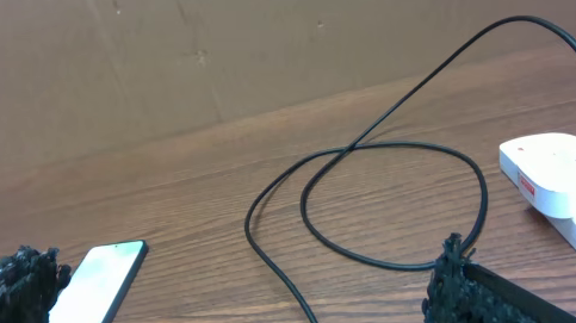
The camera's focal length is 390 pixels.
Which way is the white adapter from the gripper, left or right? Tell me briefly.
I'm going with right.

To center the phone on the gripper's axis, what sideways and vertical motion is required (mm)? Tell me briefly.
I'd say 152 mm to the left and 229 mm down.

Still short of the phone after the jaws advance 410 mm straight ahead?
no

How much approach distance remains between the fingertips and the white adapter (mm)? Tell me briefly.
143 mm more.

